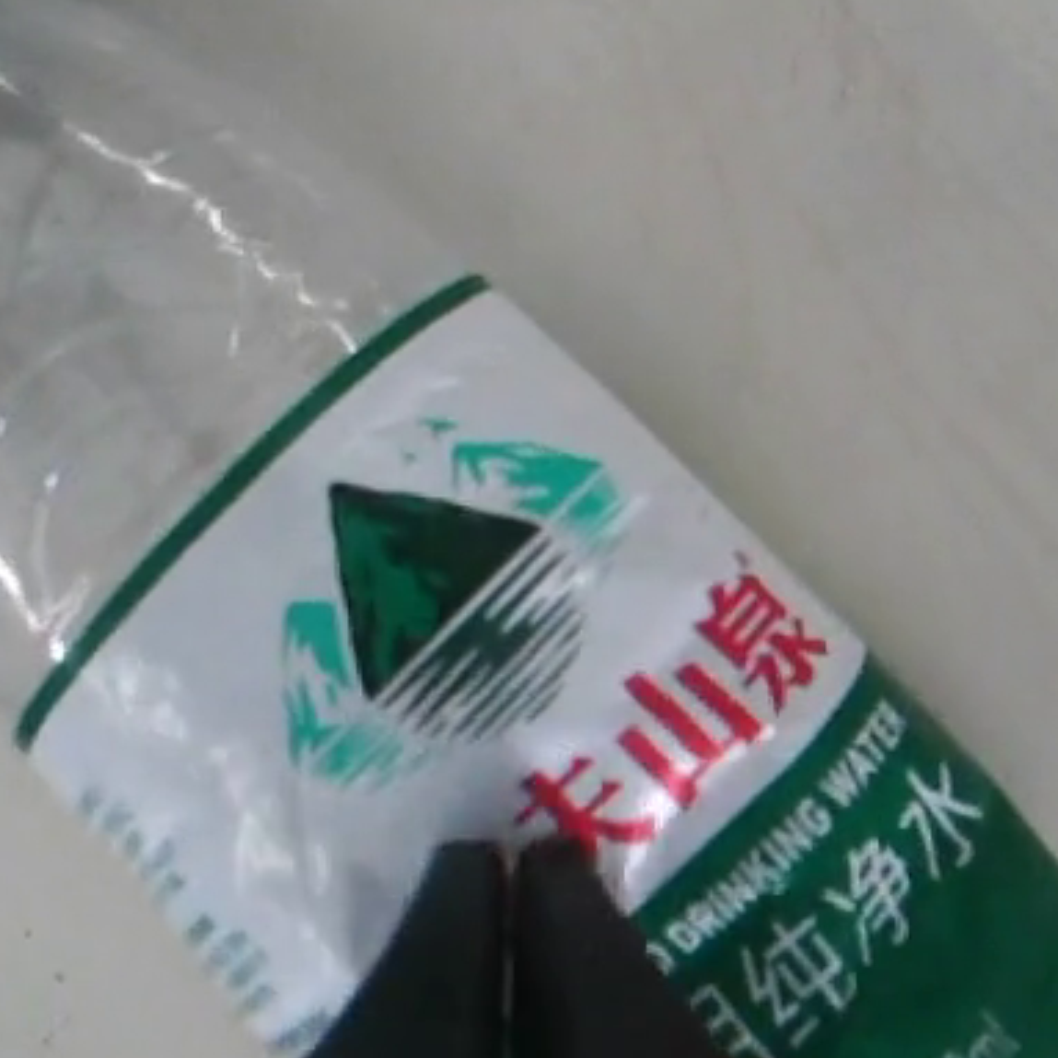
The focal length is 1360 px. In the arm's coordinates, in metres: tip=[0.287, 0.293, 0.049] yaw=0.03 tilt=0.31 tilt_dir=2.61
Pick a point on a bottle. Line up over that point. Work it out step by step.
Bottle: pixel (484, 578)
Going straight down, the gripper lands at: (622, 764)
Offset right in the picture ≈ -0.008 m
Offset up in the picture ≈ 0.029 m
Picture right, in the arm's axes = (cos(yaw), sin(yaw)) = (cos(0.03), sin(0.03)) = (1.000, 0.030)
Picture up, in the arm's axes = (-sin(yaw), cos(yaw)) = (-0.030, 1.000)
Move = offset right * picture right + offset up * picture up = -0.008 * (1.000, 0.030) + 0.029 * (-0.030, 1.000) = (-0.009, 0.029) m
Target = tip + move = (0.287, 0.293) + (-0.009, 0.029) = (0.278, 0.322) m
Length of the move = sqrt((-0.009)^2 + 0.029^2) = 0.030 m
Lined up before the move (within 0.02 m)? 0.030 >= 0.02, so no
